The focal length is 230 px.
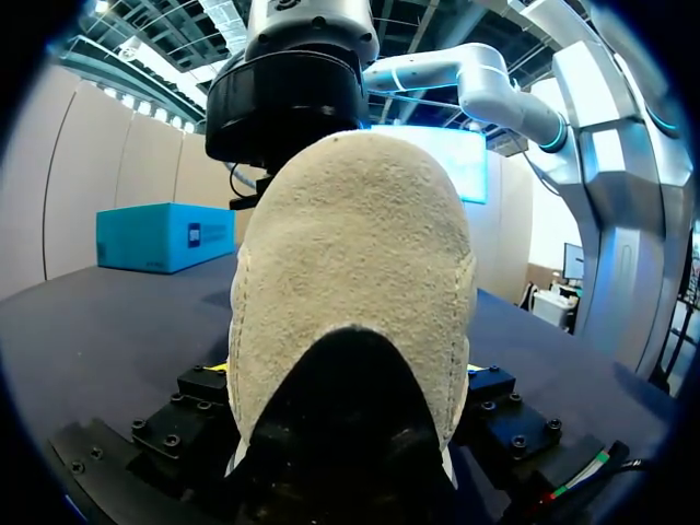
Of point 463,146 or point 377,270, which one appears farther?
point 463,146

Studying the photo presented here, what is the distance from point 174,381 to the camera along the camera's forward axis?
0.110 meters

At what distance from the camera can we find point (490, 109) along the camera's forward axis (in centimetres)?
31.1

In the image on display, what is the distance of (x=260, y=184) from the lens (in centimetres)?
14.2

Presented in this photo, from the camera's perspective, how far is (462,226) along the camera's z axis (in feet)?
0.229

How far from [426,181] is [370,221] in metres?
0.024

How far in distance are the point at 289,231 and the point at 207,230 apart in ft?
1.837

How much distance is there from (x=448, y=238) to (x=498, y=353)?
184mm

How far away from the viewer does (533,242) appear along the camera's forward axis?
7.678 feet

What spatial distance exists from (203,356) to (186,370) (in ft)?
0.079

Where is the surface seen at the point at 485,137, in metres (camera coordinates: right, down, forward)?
(1.209, -1.153, 1.539)

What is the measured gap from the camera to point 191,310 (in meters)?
0.228

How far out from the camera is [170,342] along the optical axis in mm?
152

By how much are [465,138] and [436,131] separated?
0.259m

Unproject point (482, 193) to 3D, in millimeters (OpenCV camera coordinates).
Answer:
(1128, -627, 1630)

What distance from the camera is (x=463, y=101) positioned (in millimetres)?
333

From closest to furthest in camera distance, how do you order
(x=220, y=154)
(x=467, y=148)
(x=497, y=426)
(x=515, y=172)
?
1. (x=497, y=426)
2. (x=220, y=154)
3. (x=467, y=148)
4. (x=515, y=172)

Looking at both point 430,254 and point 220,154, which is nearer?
point 430,254

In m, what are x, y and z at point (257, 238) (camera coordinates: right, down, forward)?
(-0.028, -0.009, 0.068)

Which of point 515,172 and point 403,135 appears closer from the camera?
point 403,135

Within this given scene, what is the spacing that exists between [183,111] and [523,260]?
24.164ft

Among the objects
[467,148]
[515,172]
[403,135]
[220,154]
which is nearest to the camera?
[220,154]

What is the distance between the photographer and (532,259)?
7.753 ft
